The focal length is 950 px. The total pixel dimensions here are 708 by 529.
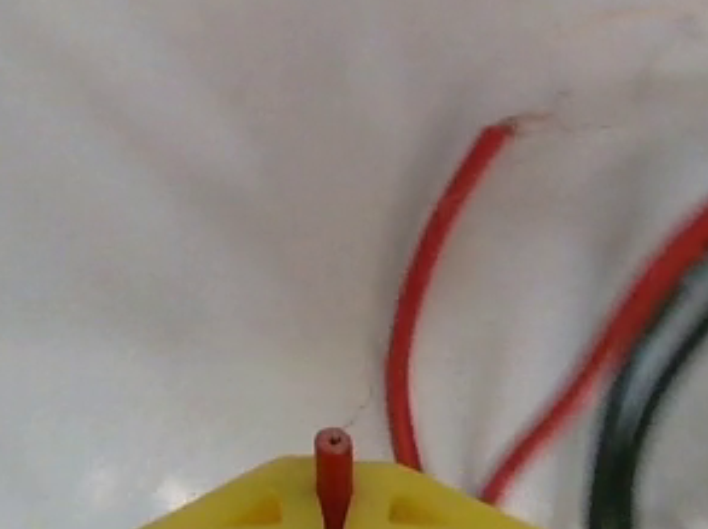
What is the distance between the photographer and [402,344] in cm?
12.6

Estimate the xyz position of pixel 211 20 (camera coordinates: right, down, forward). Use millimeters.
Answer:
(-18, -30, 116)

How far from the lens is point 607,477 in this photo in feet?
0.42

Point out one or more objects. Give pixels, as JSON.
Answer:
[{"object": "red cable", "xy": [332, 464]}]

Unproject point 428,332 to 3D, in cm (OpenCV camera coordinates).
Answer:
(1.0, 0.9, 12.6)

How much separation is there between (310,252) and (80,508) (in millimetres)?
49

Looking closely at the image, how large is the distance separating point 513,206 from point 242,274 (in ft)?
0.12

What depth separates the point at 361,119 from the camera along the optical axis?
4.69 inches

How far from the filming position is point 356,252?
123 mm

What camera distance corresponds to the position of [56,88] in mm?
118

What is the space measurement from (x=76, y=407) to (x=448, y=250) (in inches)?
2.14

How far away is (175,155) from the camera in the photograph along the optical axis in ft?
0.40

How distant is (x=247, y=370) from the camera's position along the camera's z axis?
0.13 m

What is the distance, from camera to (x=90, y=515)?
0.13 metres
